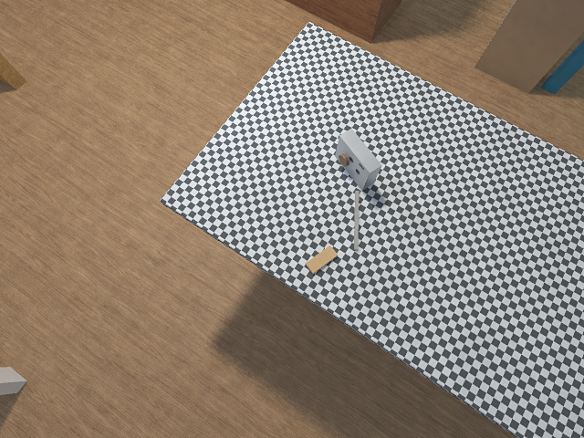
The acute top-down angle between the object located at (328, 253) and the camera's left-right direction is 37 deg.
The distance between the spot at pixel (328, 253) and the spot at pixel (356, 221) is 115 mm.
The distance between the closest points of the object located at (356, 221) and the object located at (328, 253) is 45 mm.
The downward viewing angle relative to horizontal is 70 deg.
